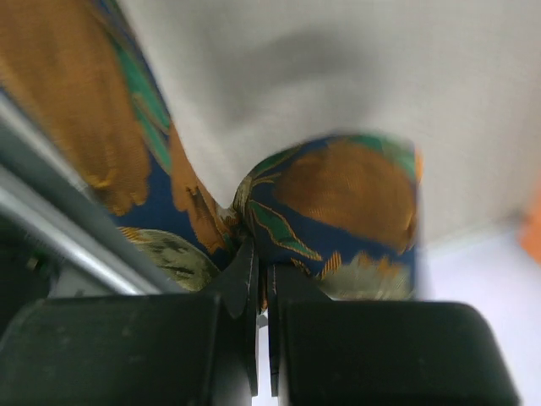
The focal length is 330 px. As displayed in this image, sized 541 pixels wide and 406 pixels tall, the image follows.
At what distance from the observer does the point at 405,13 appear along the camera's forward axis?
0.168 m

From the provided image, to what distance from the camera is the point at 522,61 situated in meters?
0.204

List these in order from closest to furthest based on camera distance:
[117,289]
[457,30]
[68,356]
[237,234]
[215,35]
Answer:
[68,356] → [237,234] → [215,35] → [457,30] → [117,289]

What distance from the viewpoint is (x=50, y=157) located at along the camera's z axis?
0.603 ft

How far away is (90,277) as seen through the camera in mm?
256

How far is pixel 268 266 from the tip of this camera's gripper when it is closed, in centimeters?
4.5

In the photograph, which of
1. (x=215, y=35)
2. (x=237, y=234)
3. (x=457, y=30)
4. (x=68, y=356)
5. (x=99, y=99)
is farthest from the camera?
(x=457, y=30)

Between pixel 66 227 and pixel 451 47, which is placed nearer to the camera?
pixel 451 47

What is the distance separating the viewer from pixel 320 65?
0.178 metres

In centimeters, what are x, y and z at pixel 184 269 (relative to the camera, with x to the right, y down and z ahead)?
(-2.7, 2.1, 10.2)

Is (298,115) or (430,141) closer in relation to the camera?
(298,115)

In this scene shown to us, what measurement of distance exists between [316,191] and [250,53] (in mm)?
92

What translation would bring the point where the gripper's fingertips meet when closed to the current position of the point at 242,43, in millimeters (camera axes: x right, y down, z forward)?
(-12, -96, 12)

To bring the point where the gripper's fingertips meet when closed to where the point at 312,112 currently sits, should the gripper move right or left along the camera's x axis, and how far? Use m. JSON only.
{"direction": "right", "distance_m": 0.027}

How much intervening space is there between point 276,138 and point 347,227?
0.110 m

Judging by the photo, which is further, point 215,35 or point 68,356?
point 215,35

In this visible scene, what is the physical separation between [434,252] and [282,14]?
0.298 m

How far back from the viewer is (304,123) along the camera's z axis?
202mm

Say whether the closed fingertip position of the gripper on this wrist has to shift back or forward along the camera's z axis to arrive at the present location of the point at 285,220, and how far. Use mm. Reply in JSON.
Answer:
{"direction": "back", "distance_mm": 37}

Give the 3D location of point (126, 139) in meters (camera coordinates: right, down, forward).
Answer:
(-0.036, -0.016, 0.082)

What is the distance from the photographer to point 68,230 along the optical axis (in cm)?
22.2

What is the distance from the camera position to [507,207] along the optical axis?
32.0cm

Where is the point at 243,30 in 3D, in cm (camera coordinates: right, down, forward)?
(-1.3, -8.3, 15.8)

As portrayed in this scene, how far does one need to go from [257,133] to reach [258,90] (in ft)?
0.091

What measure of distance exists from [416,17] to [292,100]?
0.249ft

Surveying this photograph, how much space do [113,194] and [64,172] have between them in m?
0.137

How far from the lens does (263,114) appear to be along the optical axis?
19.2 centimetres
